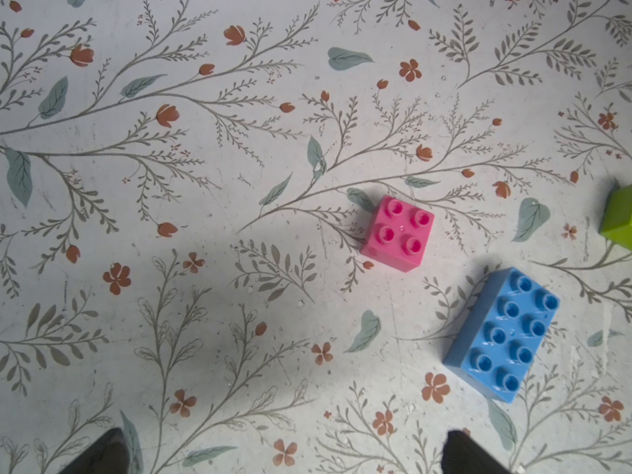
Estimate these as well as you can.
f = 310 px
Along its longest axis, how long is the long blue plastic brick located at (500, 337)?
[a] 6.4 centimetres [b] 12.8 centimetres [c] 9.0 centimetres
[a]
